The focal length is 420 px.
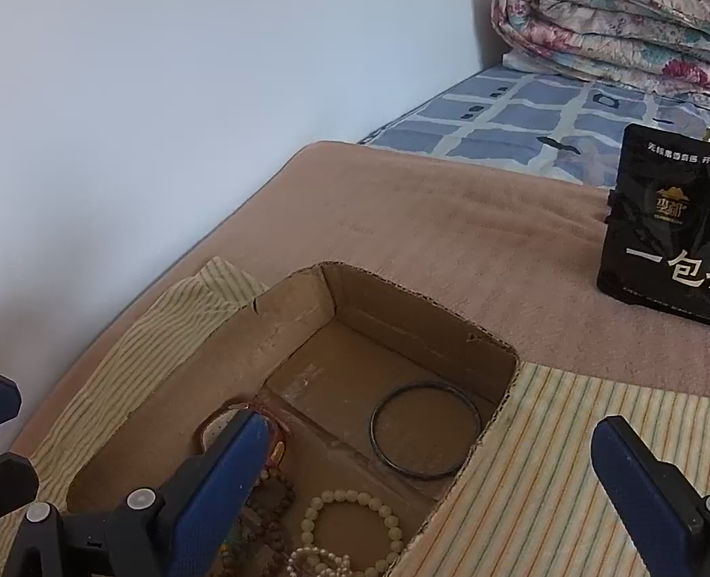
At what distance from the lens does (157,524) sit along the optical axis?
68 millimetres

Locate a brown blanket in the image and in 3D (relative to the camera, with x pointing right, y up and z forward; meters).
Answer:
(422, 231), at (0.068, 0.058, 0.415)

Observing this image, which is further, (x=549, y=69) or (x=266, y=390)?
(x=549, y=69)

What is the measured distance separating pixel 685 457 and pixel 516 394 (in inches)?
4.98

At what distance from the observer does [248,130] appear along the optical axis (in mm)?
506

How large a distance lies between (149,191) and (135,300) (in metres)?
0.125

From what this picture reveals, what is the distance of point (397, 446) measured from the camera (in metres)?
0.243

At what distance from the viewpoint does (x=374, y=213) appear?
1.493ft

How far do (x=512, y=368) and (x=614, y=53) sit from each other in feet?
3.035

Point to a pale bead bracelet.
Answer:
(349,529)

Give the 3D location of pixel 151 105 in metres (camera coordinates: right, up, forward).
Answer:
(-0.231, 0.197, 0.388)

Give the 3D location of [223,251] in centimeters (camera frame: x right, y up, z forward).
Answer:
(-14.9, 4.2, 45.4)

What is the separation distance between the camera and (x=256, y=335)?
0.287 meters

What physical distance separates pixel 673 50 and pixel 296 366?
3.361 ft

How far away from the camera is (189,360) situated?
25.4 centimetres

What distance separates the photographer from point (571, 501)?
0.193 meters

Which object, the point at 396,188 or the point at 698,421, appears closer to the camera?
the point at 698,421

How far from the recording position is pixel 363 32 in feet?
1.960

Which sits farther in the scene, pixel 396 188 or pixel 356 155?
pixel 356 155

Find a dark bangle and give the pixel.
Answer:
[425, 437]

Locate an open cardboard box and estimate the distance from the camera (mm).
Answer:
(300,312), 309 mm
